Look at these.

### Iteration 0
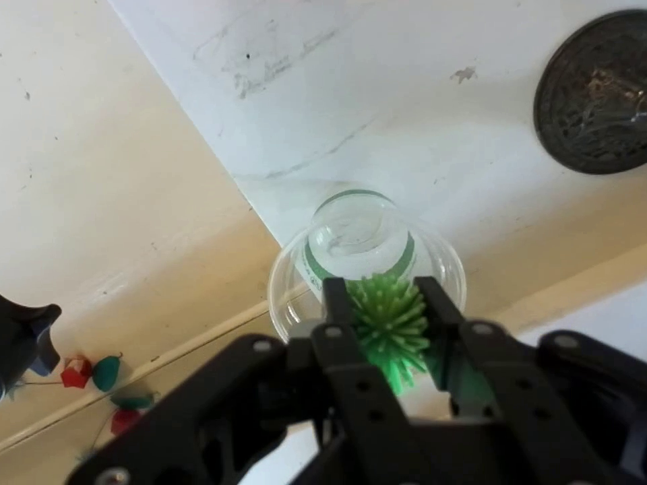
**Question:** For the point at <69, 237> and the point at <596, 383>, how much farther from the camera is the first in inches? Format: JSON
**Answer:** {"estimate_in": 19.0}

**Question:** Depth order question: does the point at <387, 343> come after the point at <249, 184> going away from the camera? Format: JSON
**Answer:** {"estimate": false}

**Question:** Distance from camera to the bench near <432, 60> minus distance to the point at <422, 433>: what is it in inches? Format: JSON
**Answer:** {"estimate_in": 8.1}


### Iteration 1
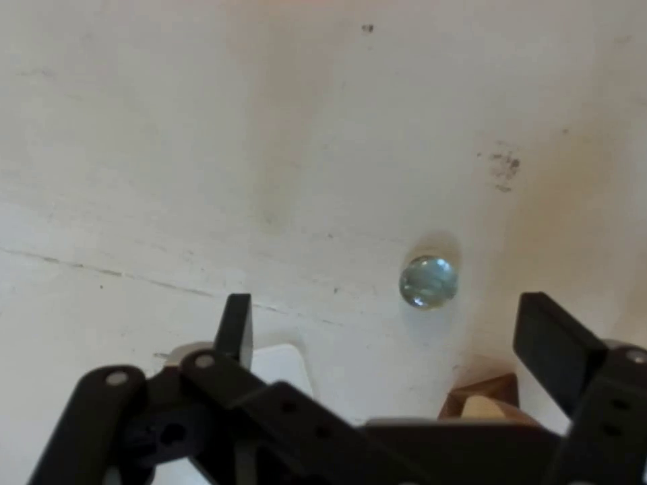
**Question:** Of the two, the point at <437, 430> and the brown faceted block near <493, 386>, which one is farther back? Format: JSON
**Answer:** {"estimate": "brown faceted block near <493, 386>"}

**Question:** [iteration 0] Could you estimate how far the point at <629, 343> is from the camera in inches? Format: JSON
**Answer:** {"estimate_in": 11.9}


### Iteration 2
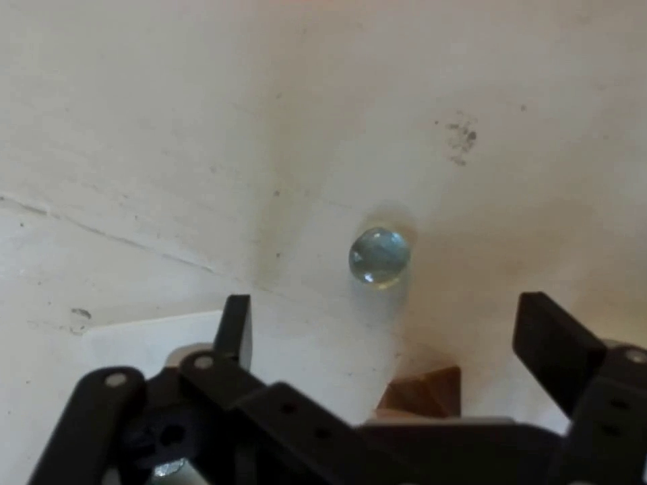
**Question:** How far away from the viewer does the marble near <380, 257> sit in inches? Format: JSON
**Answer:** {"estimate_in": 6.4}

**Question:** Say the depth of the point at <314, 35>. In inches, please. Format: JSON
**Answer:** {"estimate_in": 5.8}

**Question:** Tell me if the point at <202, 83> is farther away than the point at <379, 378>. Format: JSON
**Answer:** {"estimate": false}


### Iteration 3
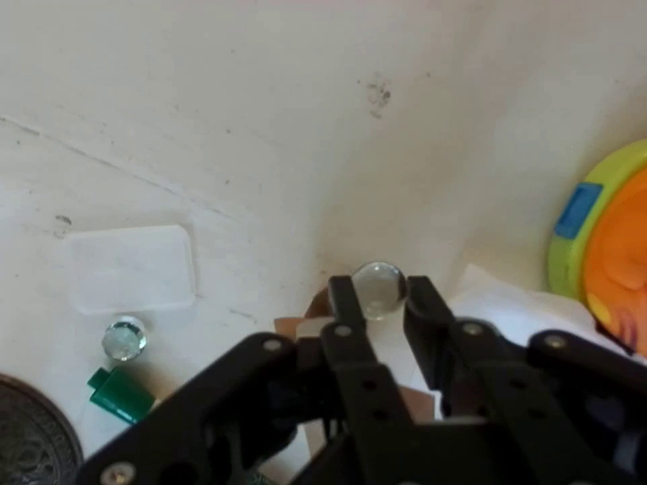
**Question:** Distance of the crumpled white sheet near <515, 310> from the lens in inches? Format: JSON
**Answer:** {"estimate_in": 7.7}


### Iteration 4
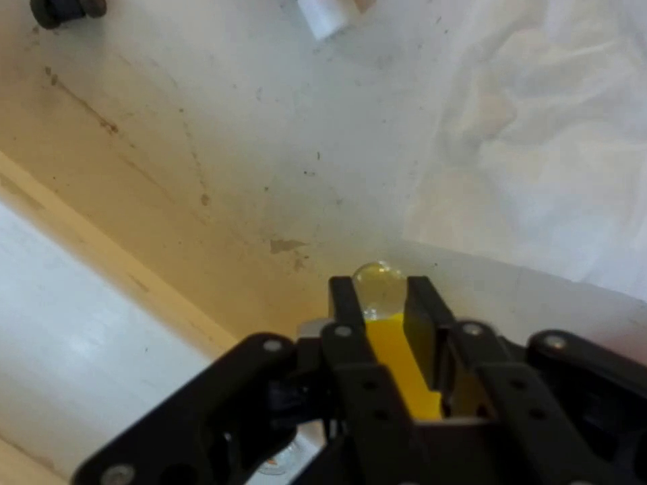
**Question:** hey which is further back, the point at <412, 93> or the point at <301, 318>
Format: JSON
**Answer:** {"estimate": "point at <301, 318>"}


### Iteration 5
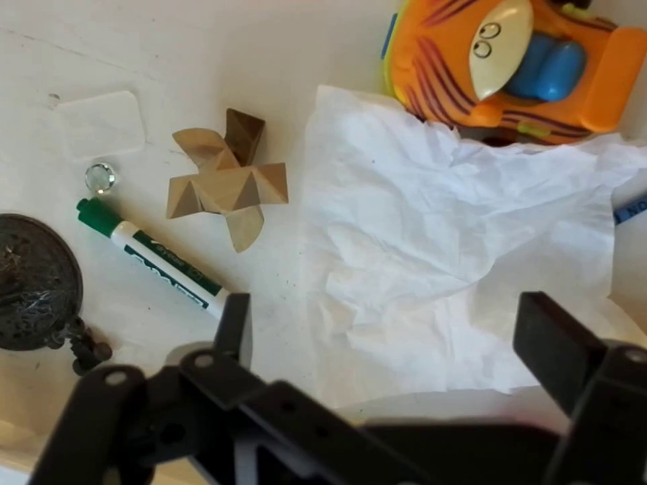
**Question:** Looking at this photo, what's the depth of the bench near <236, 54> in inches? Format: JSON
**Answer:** {"estimate_in": 11.6}

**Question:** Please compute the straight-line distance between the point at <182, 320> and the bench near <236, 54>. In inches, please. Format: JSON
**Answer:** {"estimate_in": 6.8}

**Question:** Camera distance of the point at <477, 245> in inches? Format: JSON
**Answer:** {"estimate_in": 11.7}

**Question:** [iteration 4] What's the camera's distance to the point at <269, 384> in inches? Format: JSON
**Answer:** {"estimate_in": 4.4}

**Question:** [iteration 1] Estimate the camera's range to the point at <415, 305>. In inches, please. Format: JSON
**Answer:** {"estimate_in": 6.9}

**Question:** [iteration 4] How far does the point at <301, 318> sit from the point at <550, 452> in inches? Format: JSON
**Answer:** {"estimate_in": 6.4}

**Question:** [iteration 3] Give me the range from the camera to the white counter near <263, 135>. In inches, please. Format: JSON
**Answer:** {"estimate_in": 7.7}

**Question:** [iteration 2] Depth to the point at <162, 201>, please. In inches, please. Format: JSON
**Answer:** {"estimate_in": 6.2}

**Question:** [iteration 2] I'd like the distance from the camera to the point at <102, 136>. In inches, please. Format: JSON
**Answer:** {"estimate_in": 5.9}

